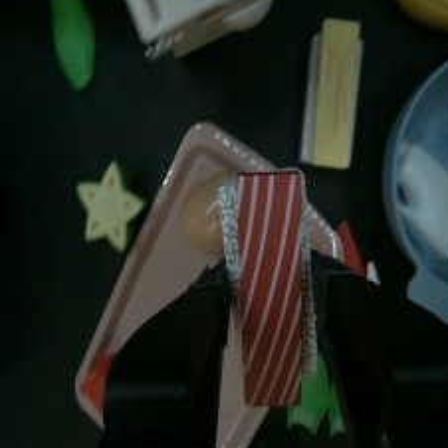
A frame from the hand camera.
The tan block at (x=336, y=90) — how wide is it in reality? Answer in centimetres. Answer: 3.6cm
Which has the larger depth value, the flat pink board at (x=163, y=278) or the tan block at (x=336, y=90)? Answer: the flat pink board
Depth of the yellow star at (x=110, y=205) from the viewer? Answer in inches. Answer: 9.4in
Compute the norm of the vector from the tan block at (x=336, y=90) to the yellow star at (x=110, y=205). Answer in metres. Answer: 0.180m
